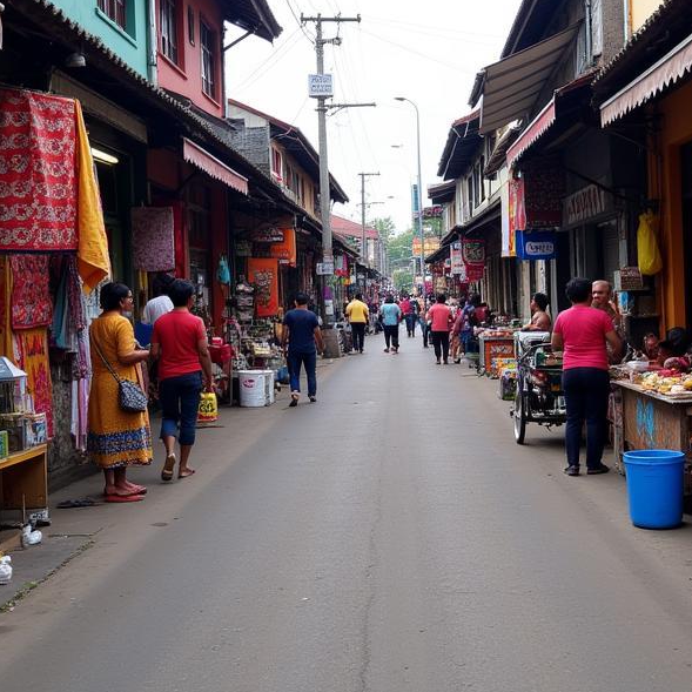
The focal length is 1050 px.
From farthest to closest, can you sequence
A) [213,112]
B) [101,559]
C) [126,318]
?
[213,112] > [126,318] > [101,559]

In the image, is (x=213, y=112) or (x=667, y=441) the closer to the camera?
(x=667, y=441)

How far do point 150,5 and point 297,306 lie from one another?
17.9 feet

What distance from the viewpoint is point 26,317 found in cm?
973

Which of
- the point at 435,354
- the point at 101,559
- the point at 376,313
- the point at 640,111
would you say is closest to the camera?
the point at 101,559

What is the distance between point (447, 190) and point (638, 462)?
46723mm

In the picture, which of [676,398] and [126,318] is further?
[126,318]

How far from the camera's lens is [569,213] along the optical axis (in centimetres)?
1942

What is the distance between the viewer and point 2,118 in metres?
8.41

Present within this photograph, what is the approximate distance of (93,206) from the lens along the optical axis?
8.92 m

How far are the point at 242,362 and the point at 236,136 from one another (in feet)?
51.2

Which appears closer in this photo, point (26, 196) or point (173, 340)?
point (26, 196)

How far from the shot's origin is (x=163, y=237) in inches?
595

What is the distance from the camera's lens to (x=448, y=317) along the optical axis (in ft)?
97.4

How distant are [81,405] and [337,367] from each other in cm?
1811

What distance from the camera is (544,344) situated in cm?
1306

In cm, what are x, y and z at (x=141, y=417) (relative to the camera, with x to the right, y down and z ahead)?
(-189, 66, 995)

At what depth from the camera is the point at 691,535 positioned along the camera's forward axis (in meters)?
7.90

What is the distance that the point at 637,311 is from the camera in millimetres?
14932

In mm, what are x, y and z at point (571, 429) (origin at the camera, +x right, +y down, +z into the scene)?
(2284, 843, 10558)

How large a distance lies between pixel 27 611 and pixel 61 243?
3241 millimetres

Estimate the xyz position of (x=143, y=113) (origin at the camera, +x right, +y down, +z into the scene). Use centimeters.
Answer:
(-259, -300, 1367)

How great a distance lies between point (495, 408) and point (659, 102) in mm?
5826
